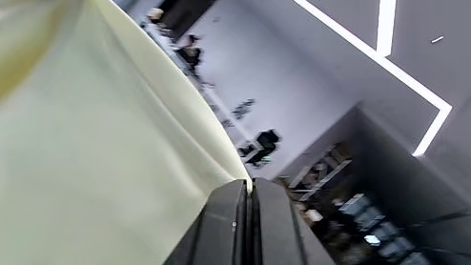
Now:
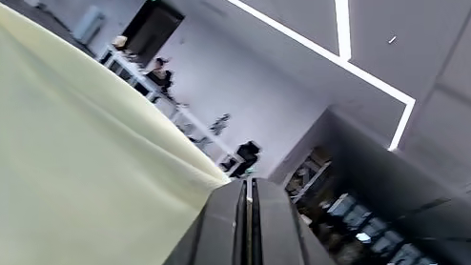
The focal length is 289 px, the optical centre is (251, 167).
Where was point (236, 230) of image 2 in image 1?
on the gripper
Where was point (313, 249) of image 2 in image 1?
on the gripper
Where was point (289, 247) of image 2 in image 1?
on the gripper
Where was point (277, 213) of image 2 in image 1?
on the gripper
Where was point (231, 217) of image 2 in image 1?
on the gripper
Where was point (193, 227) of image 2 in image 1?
on the gripper
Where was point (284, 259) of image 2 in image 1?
on the gripper
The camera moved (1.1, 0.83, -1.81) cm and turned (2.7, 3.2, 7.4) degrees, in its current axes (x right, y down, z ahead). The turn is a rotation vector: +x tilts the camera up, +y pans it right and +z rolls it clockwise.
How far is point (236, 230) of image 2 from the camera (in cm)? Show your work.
Same point in image 1: it moves with the camera, so can't triangulate
Estimated depth ≈ 7.0 cm
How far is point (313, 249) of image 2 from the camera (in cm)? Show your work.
Same point in image 1: it moves with the camera, so can't triangulate
Estimated depth ≈ 6.5 cm
